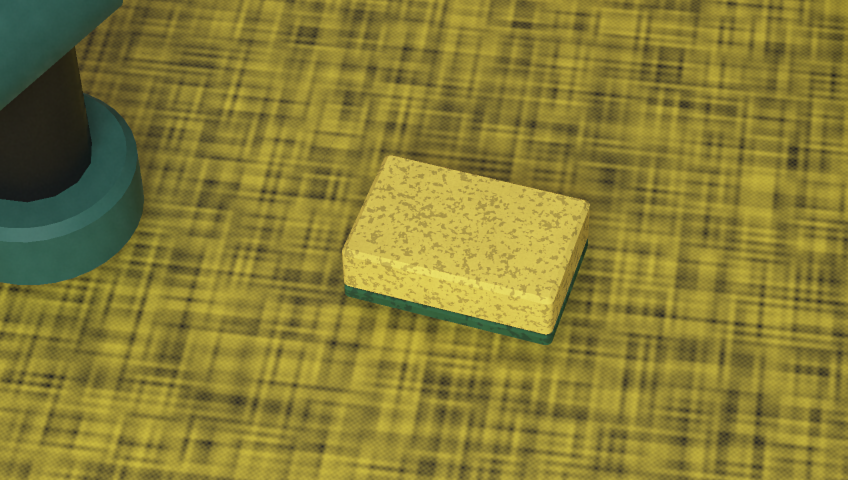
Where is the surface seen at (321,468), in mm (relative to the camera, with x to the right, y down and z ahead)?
(-40, 88, 940)

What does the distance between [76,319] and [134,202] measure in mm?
55

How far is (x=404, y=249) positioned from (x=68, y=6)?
165mm

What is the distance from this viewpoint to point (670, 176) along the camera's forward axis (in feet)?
3.397

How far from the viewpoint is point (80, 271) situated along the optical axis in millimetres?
999

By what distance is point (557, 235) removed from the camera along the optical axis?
977 millimetres

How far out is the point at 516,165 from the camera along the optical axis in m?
1.041

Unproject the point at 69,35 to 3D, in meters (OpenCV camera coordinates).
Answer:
(-0.135, -0.078, 0.927)

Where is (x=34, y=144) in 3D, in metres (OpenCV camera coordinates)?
(-0.154, -0.038, 0.962)

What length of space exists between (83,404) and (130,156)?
0.108 metres

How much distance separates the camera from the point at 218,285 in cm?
100.1

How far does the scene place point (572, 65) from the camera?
1079mm

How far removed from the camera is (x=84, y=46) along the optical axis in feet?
3.583

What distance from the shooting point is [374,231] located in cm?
98.0

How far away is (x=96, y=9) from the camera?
933 millimetres

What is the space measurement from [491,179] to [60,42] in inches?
7.39

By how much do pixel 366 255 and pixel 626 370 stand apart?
4.45 inches

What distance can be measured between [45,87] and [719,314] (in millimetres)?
284
